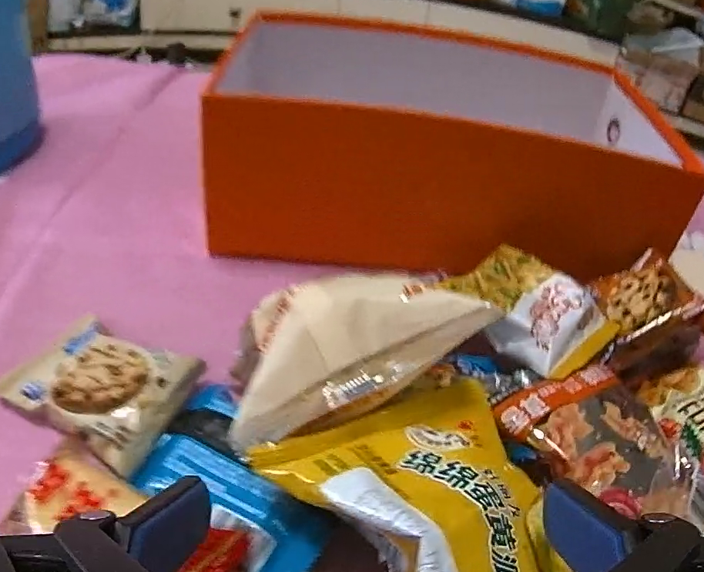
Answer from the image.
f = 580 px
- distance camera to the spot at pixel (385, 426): 0.196 meters.
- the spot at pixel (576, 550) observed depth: 0.112 meters.
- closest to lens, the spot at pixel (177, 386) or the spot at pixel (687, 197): The spot at pixel (177, 386).
